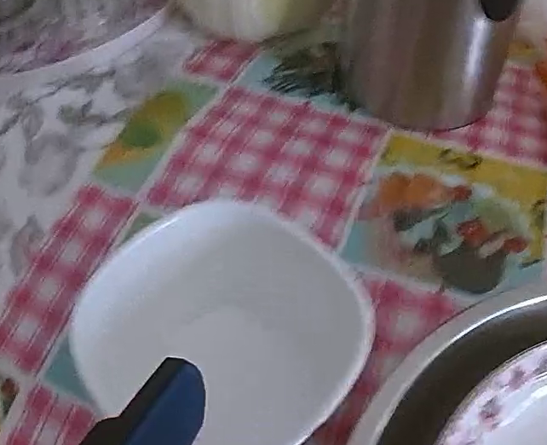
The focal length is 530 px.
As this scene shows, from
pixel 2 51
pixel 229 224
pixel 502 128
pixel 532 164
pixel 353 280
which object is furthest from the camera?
pixel 2 51

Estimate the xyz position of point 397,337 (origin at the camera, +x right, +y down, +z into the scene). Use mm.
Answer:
(61, 59, 256)

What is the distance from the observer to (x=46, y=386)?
248mm

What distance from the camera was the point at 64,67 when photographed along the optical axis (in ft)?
1.321

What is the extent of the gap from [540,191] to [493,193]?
0.034 meters

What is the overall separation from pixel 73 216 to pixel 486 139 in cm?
28.5

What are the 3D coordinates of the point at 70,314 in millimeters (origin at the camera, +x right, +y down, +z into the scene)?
(-115, 50, 273)

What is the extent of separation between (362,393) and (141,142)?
0.720 ft

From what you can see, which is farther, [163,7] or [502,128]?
[163,7]

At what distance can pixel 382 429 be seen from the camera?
0.169 m

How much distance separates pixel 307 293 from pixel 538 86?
29.5 centimetres

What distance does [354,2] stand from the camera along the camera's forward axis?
322 mm

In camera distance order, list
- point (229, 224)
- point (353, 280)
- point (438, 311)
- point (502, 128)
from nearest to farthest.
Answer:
point (353, 280), point (229, 224), point (438, 311), point (502, 128)

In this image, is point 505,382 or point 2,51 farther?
point 2,51

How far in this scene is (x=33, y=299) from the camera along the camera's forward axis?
28.1 centimetres

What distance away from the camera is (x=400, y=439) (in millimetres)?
168

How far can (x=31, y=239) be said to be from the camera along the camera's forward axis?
30.7 centimetres

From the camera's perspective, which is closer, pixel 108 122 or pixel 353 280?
pixel 353 280

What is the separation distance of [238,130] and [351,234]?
4.47 inches

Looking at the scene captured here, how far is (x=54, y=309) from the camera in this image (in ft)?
0.907

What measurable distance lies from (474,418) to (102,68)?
0.379 metres

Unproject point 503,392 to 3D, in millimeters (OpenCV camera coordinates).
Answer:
(87, 68, 182)

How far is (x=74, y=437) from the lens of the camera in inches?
9.11
